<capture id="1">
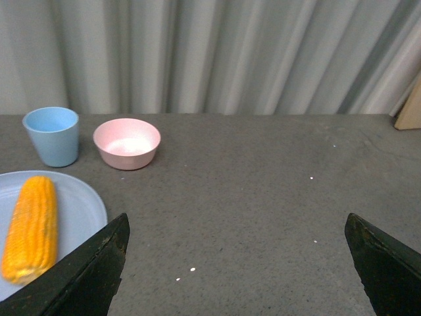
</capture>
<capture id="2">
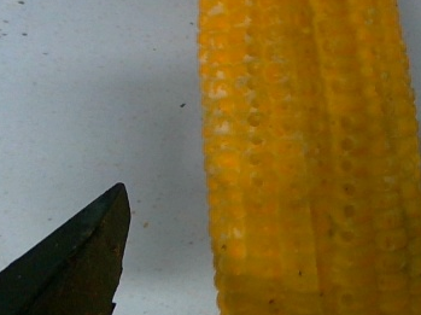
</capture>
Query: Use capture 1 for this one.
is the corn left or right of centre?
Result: left
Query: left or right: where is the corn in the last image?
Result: right
